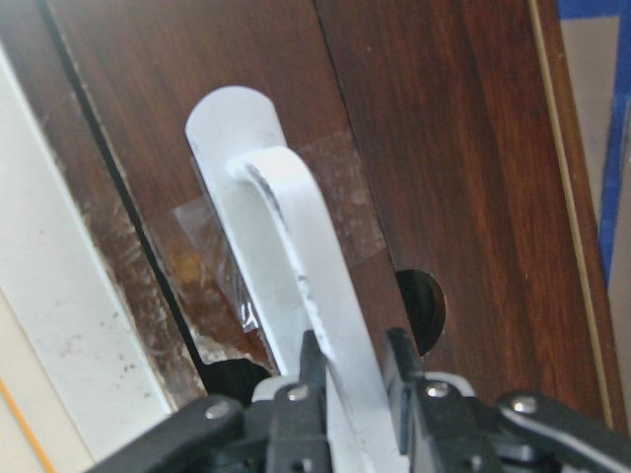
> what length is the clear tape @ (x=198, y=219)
The longest side of the clear tape @ (x=198, y=219) is approximately 48 millimetres.
